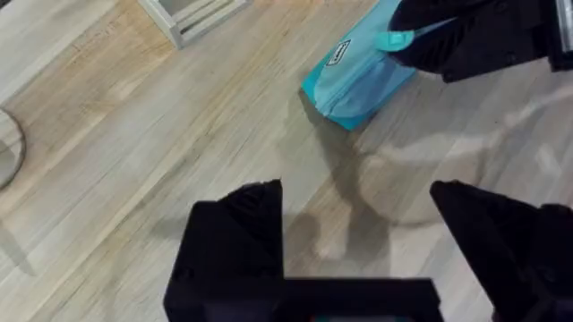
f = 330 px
How far is the surface at x=410, y=165 located from the surface at x=451, y=134? Report lengths in millimeters. Roughly is fine.
66mm
Nearer to camera: the surface at x=406, y=39, or the surface at x=401, y=167?
the surface at x=406, y=39
depth of the surface at x=410, y=165
Report lengths in millimeters. Roughly is fine.
370mm
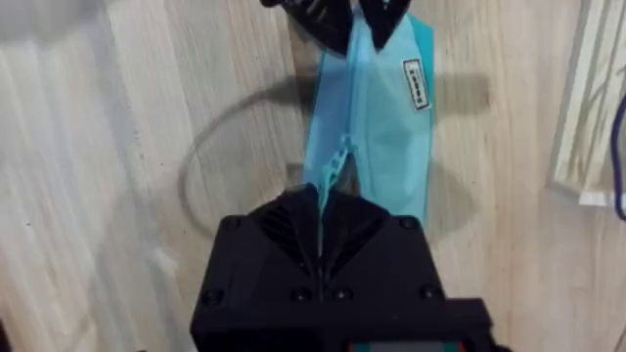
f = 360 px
How far is the surface at x=248, y=286 located from the surface at x=14, y=92? Report lengths in millimeters. Roughly is fine.
297mm
Nearer to camera: the surface at x=248, y=286, or the surface at x=204, y=207?
the surface at x=248, y=286
depth of the surface at x=97, y=43
Report lengths in millimeters. Roughly is fine.
281mm
